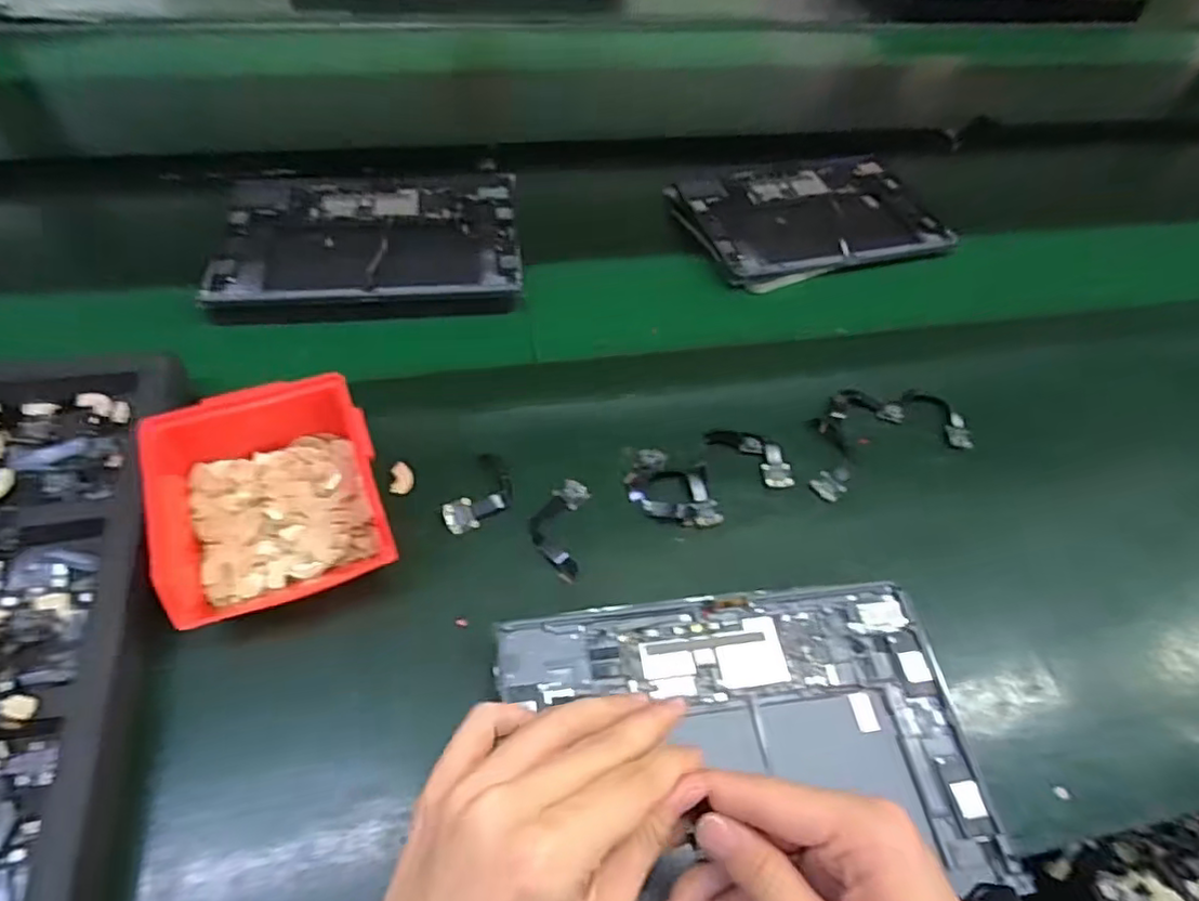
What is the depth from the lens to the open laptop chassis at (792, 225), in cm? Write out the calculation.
Edge pixels: (664, 192), (957, 241)
Physical size parallel to the image plane ≈ 30.7 cm
Size in the image = √((957 - 664)² + (241 - 192)²) = 297 px
Focal length ≈ 660 px
Distance = focal length × physical size / size in the image = 660 × 30.7 / 297 = 68.2 cm
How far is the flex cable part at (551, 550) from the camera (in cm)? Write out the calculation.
Edge pixels: (573, 479), (558, 576)
Physical size parallel to the image plane ≈ 6.8 cm
Size in the image = √((573 - 558)² + (576 - 479)²) = 98 px
Distance = focal length × physical size / size in the image = 660 × 6.8 / 98 = 45.8 cm
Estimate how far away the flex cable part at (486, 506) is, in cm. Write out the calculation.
Edge pixels: (504, 463), (451, 533)
Physical size parallel to the image plane ≈ 6.2 cm
Size in the image = √((504 - 451)² + (533 - 463)²) = 88 px
Distance = focal length × physical size / size in the image = 660 × 6.2 / 88 = 46.5 cm
